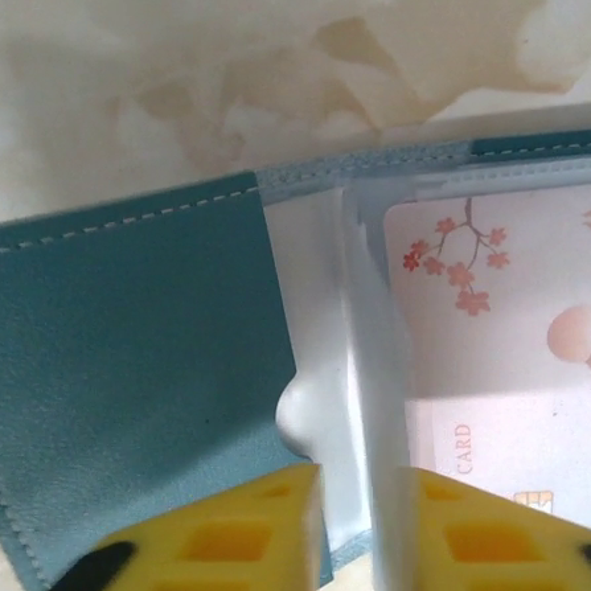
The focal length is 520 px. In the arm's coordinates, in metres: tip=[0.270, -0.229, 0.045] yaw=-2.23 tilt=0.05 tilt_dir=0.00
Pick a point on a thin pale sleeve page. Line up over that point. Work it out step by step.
Thin pale sleeve page: pixel (369, 323)
Spot straight below the gripper: (361, 414)
Error right in the image ≈ 0.001 m
Error up in the image ≈ 0.023 m
Image right, in the arm's axes = (cos(yaw), sin(yaw)) = (cos(-2.23), sin(-2.23)) = (-0.612, -0.790)
Image up, in the arm's axes = (-sin(yaw), cos(yaw)) = (0.790, -0.612)
Move = error right · image right + error up · image up = 0.001 · (-0.612, -0.790) + 0.023 · (0.790, -0.612) = (0.018, -0.015) m
Target = tip + move = (0.270, -0.229) + (0.018, -0.015) = (0.288, -0.244) m
Distance to move = √(0.018² + (-0.015)²) = 0.023 m
Lined up before moving (within 0.02 m)? 0.023 ≥ 0.02, so no
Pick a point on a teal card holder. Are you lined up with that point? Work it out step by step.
Teal card holder: pixel (98, 336)
Spot straight below the gripper: (361, 414)
Error right in the image ≈ -0.039 m
Error up in the image ≈ 0.033 m
Image right, in the arm's axes = (cos(yaw), sin(yaw)) = (cos(-2.23), sin(-2.23)) = (-0.612, -0.790)
Image up, in the arm's axes = (-sin(yaw), cos(yaw)) = (0.790, -0.612)
Move = error right · image right + error up · image up = -0.039 · (-0.612, -0.790) + 0.033 · (0.790, -0.612) = (0.050, 0.011) m
Target = tip + move = (0.270, -0.229) + (0.050, 0.011) = (0.320, -0.218) m
Distance to move = √(0.050² + 0.011²) = 0.051 m
Lined up (within 0.02 m)? 0.051 ≥ 0.02, so no
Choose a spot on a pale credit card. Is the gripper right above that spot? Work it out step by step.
Pale credit card: pixel (561, 336)
Spot straight below the gripper: (361, 414)
Error right in the image ≈ 0.038 m
Error up in the image ≈ 0.022 m
Image right, in the arm's axes = (cos(yaw), sin(yaw)) = (cos(-2.23), sin(-2.23)) = (-0.612, -0.790)
Image up, in the arm's axes = (-sin(yaw), cos(yaw)) = (0.790, -0.612)
Move = error right · image right + error up · image up = 0.038 · (-0.612, -0.790) + 0.022 · (0.790, -0.612) = (-0.006, -0.043) m
Target = tip + move = (0.270, -0.229) + (-0.006, -0.043) = (0.264, -0.272) m
Distance to move = √((-0.006)² + (-0.043)²) = 0.043 m
Lined up (within 0.02 m)? 0.043 ≥ 0.02, so no
